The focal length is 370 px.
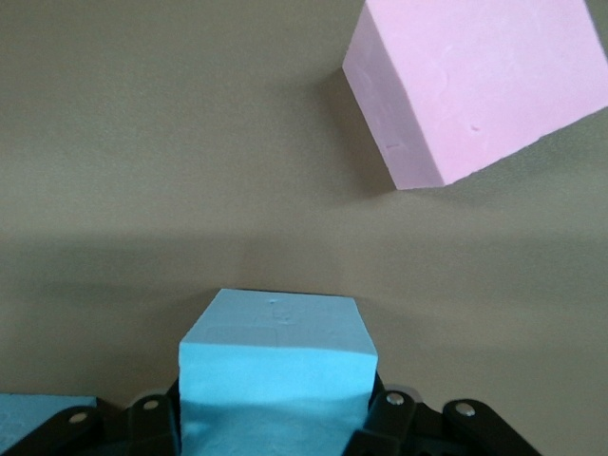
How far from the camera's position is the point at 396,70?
0.361 feet

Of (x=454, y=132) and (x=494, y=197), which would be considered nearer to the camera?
(x=454, y=132)

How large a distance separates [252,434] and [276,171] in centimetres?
10.7

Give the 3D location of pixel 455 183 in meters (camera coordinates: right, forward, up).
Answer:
(0.070, 0.172, 0.021)

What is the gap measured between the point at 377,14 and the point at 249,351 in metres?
0.107

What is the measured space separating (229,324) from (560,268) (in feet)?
0.517

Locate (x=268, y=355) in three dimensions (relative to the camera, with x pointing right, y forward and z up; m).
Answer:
(-0.011, 0.109, -0.038)

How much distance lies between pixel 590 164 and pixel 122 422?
8.59 inches

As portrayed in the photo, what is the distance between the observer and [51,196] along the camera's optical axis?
0.566 feet

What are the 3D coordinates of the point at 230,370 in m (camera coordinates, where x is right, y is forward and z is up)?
(-0.023, 0.110, -0.042)

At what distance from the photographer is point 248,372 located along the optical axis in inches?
4.32

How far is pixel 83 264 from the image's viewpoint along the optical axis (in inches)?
6.92

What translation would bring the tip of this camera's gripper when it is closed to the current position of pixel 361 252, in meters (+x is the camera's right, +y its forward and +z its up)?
(0.037, 0.011, 0.049)

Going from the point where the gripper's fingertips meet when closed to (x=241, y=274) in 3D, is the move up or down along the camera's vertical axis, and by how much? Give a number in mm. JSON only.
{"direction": "up", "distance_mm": 38}

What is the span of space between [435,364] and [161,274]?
140 mm

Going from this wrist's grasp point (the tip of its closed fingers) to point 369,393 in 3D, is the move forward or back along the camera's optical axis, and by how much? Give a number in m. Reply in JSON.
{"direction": "back", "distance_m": 0.047}

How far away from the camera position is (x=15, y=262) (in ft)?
0.577

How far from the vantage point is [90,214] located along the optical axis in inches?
6.83

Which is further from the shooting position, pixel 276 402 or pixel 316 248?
pixel 316 248

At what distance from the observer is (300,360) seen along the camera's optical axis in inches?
4.33

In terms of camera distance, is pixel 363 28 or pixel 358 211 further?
pixel 358 211

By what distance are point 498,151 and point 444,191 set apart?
6.0 centimetres

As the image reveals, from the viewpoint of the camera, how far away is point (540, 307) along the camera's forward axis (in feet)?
0.578

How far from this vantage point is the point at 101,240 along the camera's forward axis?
17.5cm

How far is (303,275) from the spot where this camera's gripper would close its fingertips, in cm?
4.1
